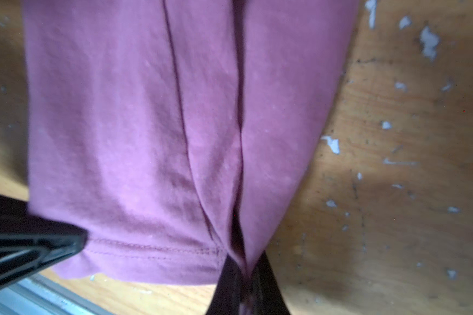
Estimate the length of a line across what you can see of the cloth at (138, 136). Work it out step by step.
Physical size ≈ 14.5 cm
Opposite edges: (29, 136), (319, 136)
Size in the image = 319 − 29 = 290 px
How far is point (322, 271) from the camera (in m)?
0.094
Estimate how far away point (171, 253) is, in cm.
9.6
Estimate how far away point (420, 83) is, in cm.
7.4
